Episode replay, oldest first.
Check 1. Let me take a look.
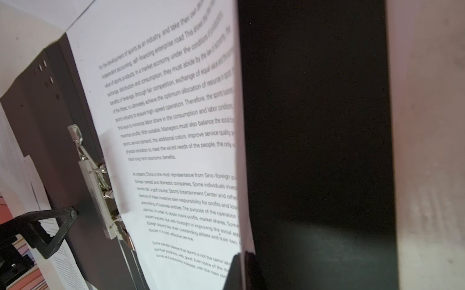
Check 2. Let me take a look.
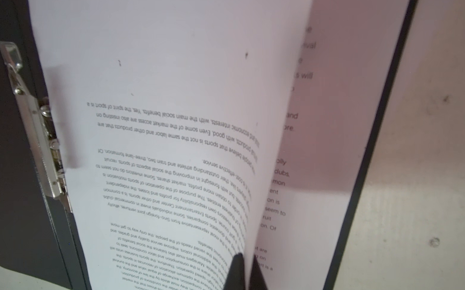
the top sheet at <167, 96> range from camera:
12.9 cm
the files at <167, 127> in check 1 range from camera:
14.0 cm
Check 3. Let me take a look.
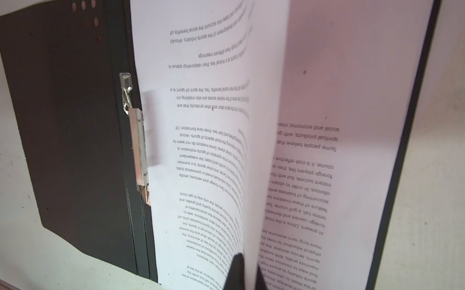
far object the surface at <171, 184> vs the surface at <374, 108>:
the surface at <171, 184>
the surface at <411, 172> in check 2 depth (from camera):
9.8 cm
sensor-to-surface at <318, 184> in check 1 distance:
9.4 cm
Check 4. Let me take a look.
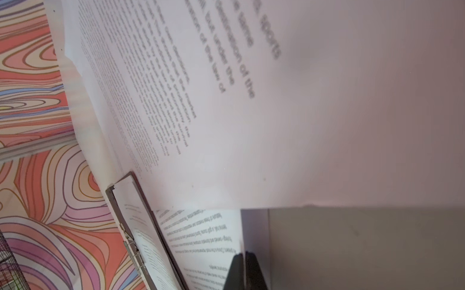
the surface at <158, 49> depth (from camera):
9.8 cm
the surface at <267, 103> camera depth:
6.1 cm
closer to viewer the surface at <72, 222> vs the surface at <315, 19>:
the surface at <315, 19>
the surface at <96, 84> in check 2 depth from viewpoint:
14.3 cm
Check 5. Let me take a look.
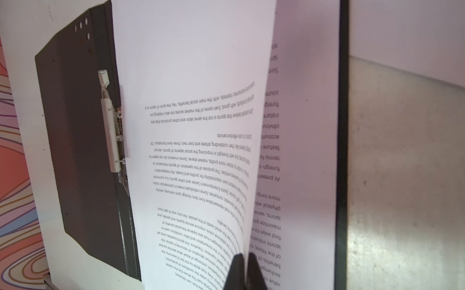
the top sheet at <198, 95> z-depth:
16.4 cm
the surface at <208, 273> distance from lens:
18.4 cm
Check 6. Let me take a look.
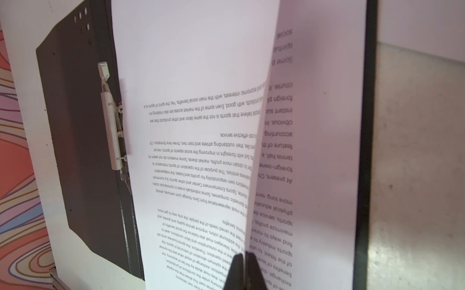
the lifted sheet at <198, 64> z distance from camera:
14.9 cm
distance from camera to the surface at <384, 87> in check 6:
9.0 cm
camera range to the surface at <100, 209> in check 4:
82.8 cm
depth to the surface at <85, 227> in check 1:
28.3 cm
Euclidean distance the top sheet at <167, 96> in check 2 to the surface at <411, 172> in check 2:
14.2 cm
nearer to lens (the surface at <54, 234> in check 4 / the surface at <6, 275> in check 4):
the surface at <6, 275> in check 4
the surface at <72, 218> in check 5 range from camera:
36.7 cm
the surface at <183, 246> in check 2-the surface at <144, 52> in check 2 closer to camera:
the surface at <144, 52> in check 2
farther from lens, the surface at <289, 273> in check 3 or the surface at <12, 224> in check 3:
the surface at <12, 224> in check 3
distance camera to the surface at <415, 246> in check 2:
10.7 cm
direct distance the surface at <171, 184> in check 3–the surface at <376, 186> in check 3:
18.1 cm
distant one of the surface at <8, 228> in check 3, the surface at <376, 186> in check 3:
the surface at <8, 228> in check 3
